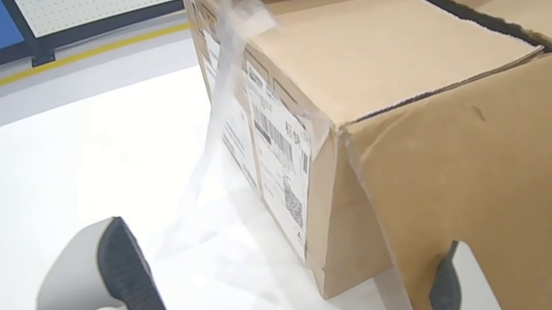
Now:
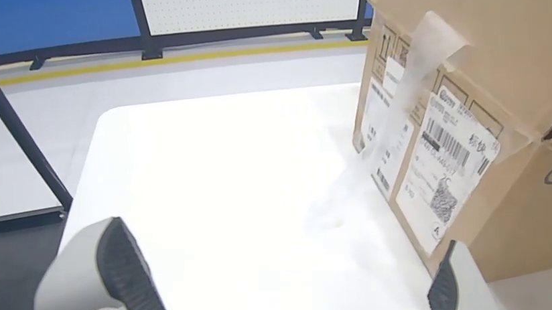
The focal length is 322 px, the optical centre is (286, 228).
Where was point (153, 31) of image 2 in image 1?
[37, 32]
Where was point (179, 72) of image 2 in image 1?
[78, 73]
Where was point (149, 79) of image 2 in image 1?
[43, 86]
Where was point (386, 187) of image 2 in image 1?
[255, 185]
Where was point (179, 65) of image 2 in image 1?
[74, 65]
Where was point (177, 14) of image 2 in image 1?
[59, 8]
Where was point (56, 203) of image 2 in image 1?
out of view
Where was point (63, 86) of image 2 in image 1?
out of view
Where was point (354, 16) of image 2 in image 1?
out of view
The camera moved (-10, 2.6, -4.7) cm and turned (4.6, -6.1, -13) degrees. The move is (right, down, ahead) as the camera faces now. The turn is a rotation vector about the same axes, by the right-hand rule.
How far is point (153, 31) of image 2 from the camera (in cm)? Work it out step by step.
In image 1: (37, 32)
Lens distortion: too large to triangulate
Estimated depth: about 209.0 cm
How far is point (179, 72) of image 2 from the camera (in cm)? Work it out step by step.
In image 1: (78, 73)
Lens distortion: too large to triangulate
Estimated depth: about 204.4 cm
